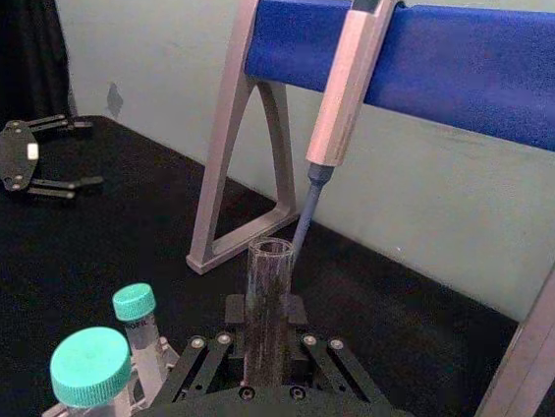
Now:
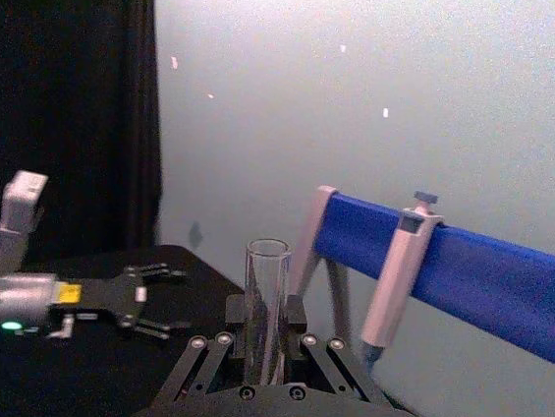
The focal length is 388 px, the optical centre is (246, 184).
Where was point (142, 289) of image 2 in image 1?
[34, 146]
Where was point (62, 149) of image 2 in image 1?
out of view
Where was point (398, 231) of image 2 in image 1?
[350, 14]
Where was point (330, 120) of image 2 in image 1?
out of view
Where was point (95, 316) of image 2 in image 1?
out of view
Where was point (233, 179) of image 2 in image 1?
[145, 21]
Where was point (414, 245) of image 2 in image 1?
[370, 31]
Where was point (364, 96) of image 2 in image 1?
out of view
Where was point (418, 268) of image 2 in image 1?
[374, 67]
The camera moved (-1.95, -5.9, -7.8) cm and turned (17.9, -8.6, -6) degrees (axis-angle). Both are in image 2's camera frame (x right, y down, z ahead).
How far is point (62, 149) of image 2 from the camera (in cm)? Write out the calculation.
Same point in image 1: out of view, so can't triangulate
Depth ≈ 94.4 cm
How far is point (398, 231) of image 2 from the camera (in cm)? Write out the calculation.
Same point in image 1: (350, 14)
Lens distortion: small
Without the rotation = (350, 14) rotated by (-17.9, 8.6, 6) degrees = (416, 154)
Shift in y = 154 - 231 = -77 px
Pixels from centre = 154 - 184 = -30 px
Depth = (focal length · move down - pixels from centre · move ahead) / shift = (388 · (-5.9) - (-30) · (-7.8)) / (-77) = (-2289.2 - 234) / (-77) = -2523.2 / (-77) = 32.8 cm
